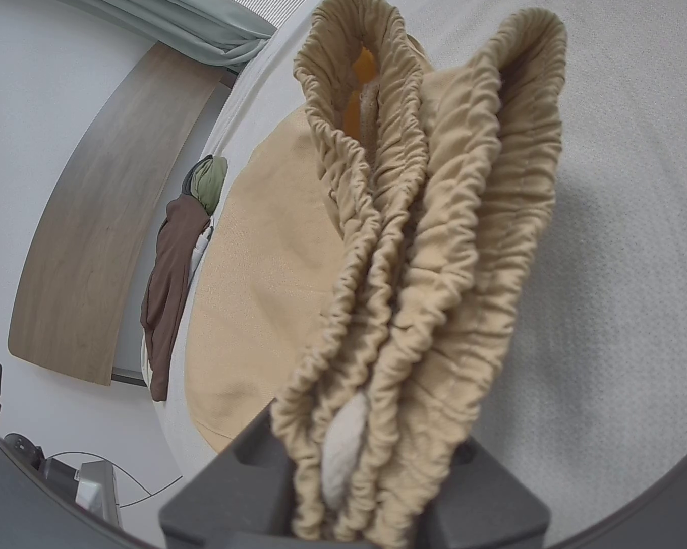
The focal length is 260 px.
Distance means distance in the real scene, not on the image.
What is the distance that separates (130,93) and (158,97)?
0.400 feet

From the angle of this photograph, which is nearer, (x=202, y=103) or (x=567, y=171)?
(x=567, y=171)

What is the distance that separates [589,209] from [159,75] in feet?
4.731

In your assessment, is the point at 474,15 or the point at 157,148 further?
the point at 157,148

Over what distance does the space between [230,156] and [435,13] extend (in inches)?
18.00

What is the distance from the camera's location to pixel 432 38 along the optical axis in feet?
0.402

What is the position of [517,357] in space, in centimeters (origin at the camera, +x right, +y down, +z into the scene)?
(5.3, 2.7, 7.1)

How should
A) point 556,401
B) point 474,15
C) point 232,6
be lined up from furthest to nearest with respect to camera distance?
point 232,6, point 474,15, point 556,401

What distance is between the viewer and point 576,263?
0.062 metres

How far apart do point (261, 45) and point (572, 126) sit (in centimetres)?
136.4

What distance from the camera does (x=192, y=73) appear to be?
0.904 m

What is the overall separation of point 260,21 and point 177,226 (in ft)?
3.589

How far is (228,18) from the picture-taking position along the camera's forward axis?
29.81 inches

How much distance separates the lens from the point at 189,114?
912mm

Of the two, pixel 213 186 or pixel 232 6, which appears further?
pixel 232 6

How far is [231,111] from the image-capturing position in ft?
2.462

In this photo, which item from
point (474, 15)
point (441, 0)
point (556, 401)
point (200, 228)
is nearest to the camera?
point (556, 401)

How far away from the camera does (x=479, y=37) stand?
0.096m

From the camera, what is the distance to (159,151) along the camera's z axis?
0.838 m

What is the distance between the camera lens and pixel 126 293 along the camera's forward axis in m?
0.752

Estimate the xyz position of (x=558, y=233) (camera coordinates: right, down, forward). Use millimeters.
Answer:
(68, -11, 67)

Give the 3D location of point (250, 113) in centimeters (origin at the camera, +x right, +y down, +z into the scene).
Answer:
(-19.6, -32.6, 45.9)

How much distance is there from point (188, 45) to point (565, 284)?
58.22 inches
